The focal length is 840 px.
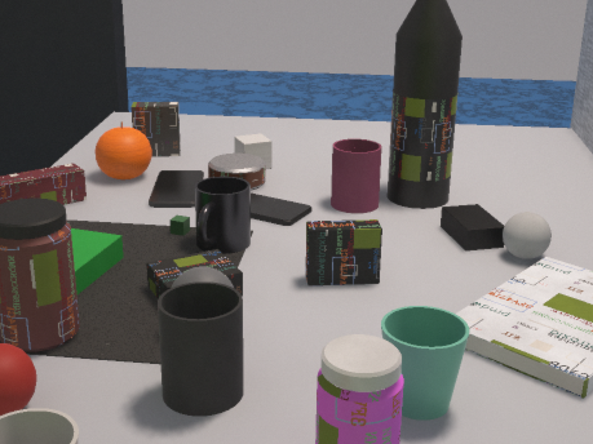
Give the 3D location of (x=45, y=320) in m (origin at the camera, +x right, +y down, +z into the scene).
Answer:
(-0.233, 0.092, 0.785)

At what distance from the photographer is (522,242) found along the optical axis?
98.4 cm

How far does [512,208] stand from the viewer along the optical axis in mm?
1172

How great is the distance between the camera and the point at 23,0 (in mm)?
2627

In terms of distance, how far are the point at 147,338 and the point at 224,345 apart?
0.158 meters

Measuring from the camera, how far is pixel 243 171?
1.207m

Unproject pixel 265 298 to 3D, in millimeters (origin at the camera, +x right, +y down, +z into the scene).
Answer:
(-33, 83, 909)

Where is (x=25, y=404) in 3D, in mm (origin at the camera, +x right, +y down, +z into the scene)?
(-223, 151, 696)

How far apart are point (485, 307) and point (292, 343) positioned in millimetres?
201

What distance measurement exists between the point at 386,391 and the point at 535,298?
0.361 meters

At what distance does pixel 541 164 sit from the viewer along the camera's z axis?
1.359m

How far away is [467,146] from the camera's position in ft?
4.747

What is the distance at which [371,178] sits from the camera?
1133 millimetres

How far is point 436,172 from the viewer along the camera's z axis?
1149mm

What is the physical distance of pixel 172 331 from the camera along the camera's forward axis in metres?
0.685
